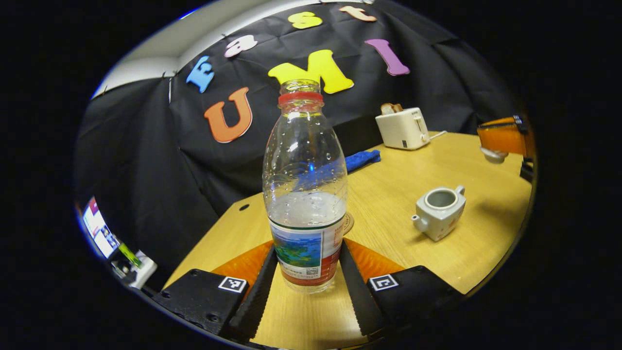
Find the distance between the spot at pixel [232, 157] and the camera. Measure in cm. About 66.1 cm
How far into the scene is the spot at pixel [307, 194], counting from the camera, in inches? About 3.6 in
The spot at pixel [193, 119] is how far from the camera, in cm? About 61.0 cm
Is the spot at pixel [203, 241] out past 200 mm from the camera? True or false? True
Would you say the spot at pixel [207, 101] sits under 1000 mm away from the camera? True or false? True
